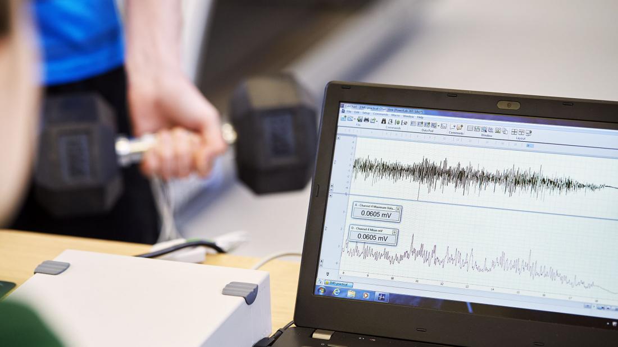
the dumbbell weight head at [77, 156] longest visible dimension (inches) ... 5
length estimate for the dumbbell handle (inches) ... 5
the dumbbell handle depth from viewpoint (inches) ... 43
